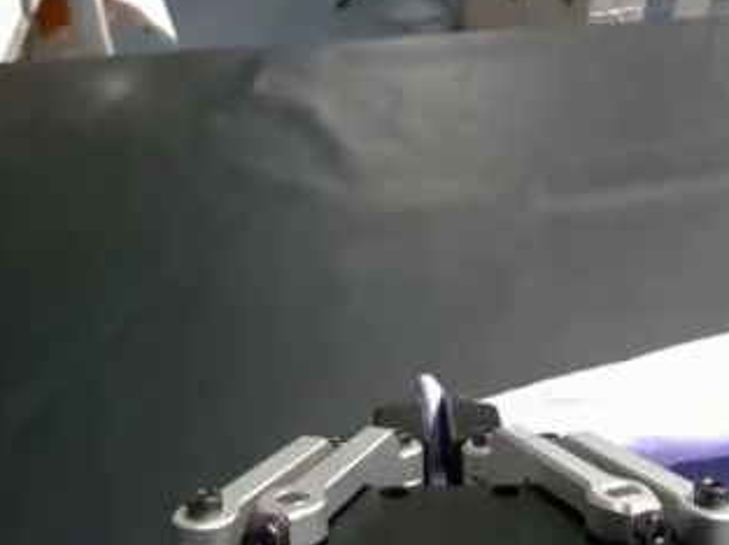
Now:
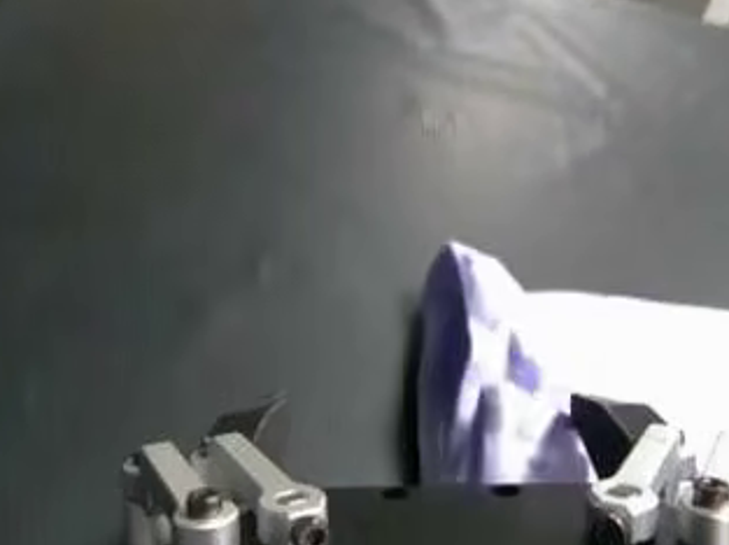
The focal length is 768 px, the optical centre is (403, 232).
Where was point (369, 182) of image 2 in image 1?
[313, 409]
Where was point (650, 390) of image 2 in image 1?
out of view
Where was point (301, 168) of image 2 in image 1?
[240, 420]
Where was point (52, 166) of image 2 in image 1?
out of view
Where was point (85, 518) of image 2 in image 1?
out of view
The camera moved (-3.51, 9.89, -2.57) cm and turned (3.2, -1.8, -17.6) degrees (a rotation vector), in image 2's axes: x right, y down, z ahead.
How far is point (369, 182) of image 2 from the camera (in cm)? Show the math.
In image 1: (313, 409)
Lens distortion: small
Without the rotation = (313, 409) rotated by (-3.2, 1.8, 17.6) degrees = (280, 421)
Shift in y = 421 − 182 = 239 px
Pixels from centre = 421 − 232 = 189 px
Depth = (focal length × move down − pixels from centre × move ahead) ÷ shift = (768 × 9.89 − 189 × (-2.57)) ÷ 239 = (7595.52 − (-485.73)) ÷ 239 = 8081.25 ÷ 239 = 33.8 cm
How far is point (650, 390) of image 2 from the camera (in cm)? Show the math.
In image 1: out of view, so can't triangulate
Depth ≈ 28.1 cm
